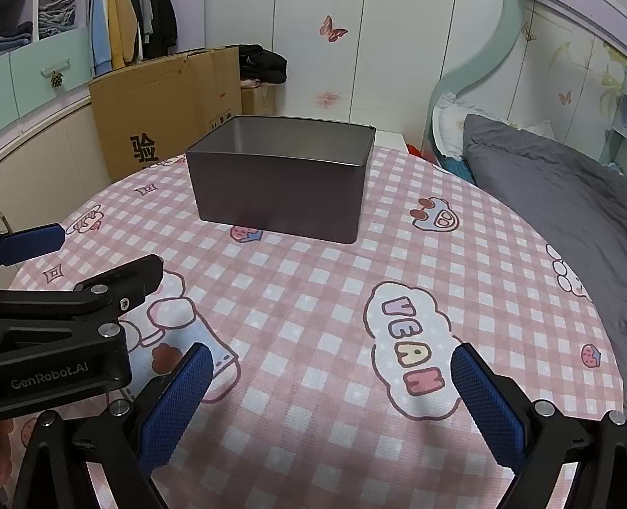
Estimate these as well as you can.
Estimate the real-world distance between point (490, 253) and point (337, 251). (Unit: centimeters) 13.6 centimeters
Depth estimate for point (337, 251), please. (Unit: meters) 0.225 meters
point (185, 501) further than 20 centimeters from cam No
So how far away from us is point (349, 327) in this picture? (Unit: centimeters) 17.7 centimeters
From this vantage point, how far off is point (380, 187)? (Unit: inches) 11.8 inches
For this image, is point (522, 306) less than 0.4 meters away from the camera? Yes
